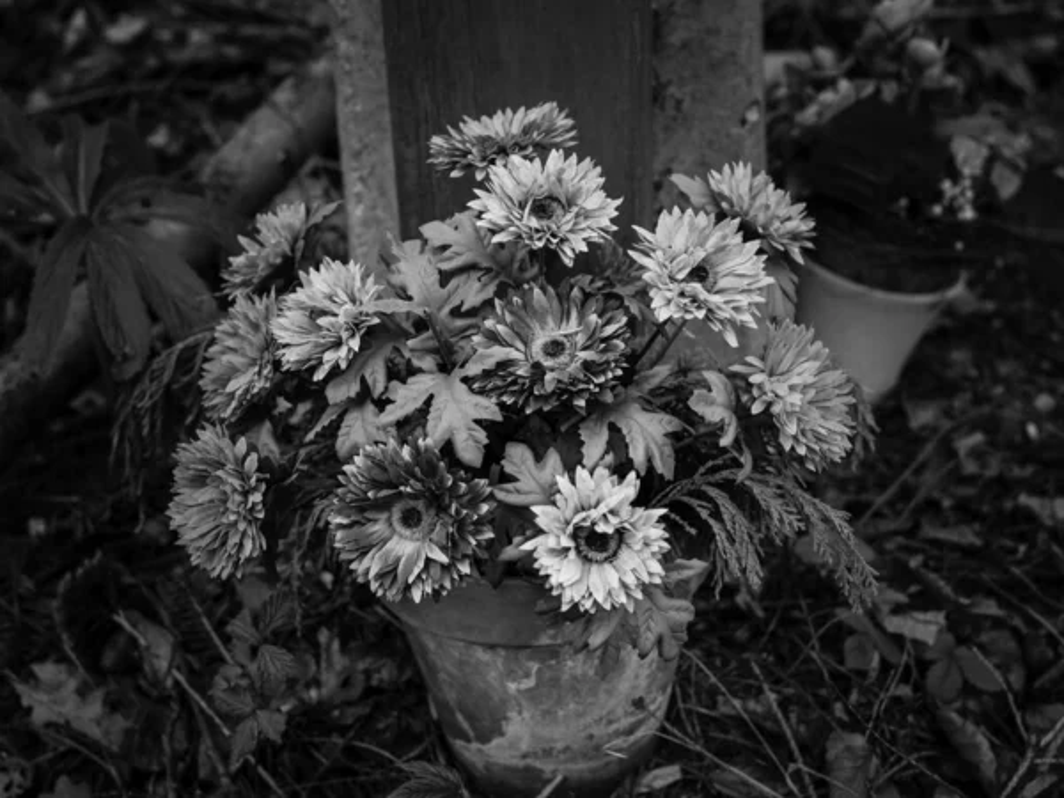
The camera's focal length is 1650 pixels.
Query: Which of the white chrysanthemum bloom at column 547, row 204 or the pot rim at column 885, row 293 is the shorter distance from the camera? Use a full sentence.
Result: Checking the white chrysanthemum bloom at column 547, row 204 against the pot rim at column 885, row 293, the one with less depth is the white chrysanthemum bloom.
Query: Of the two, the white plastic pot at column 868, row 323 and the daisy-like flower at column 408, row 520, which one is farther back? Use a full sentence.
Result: Of the pair the white plastic pot at column 868, row 323 and the daisy-like flower at column 408, row 520, the one farther out is the white plastic pot.
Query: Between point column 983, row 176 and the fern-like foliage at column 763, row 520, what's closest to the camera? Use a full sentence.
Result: Of point column 983, row 176 and the fern-like foliage at column 763, row 520, the one in front from the camera's view is the fern-like foliage at column 763, row 520.
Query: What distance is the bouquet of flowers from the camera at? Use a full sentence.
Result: The distance from the camera to the bouquet of flowers is 0.912 m.
